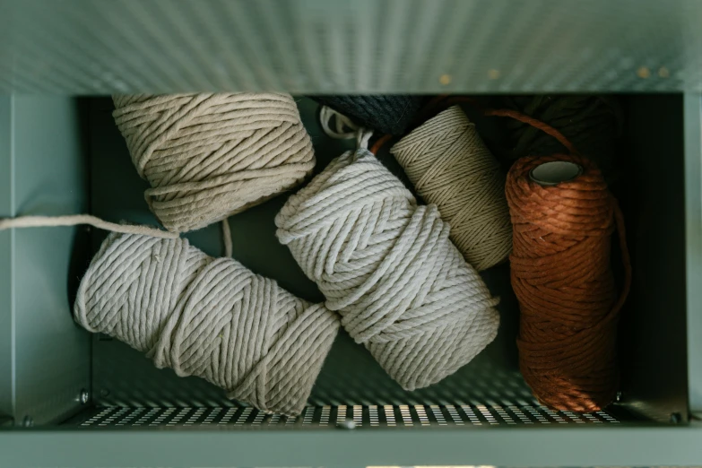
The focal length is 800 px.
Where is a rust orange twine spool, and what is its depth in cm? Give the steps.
Position in the image: (565, 284)
Endpoints: (554, 131), (576, 411)
Span in the image = √((576 - 554)² + (411 - 131)²) = 281 px
Actual span ≈ 21.3 cm
Distance = focal length · actual span / span in the image = 800 · 21.3 / 281 = 60.6 cm
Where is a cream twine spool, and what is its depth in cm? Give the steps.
Position in the image: (207, 318)
Endpoints: (89, 268), (320, 367)
Span in the image = √((320 - 89)² + (367 - 268)²) = 251 px
Actual span ≈ 19.3 cm
Distance = focal length · actual span / span in the image = 800 · 19.3 / 251 = 61.5 cm
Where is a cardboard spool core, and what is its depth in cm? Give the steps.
Position in the image: (555, 172)
Endpoints: (529, 176), (582, 169)
Span in the image = √((582 - 529)² + (176 - 169)²) = 53 px
Actual span ≈ 3.9 cm
Distance = focal length · actual span / span in the image = 800 · 3.9 / 53 = 58.9 cm
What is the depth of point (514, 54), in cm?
38.3
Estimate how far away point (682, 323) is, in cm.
56.0
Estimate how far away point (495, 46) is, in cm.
37.7
